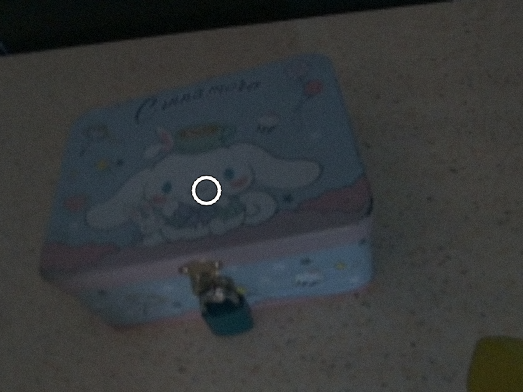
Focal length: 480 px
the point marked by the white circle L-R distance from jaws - Left 0.01 m
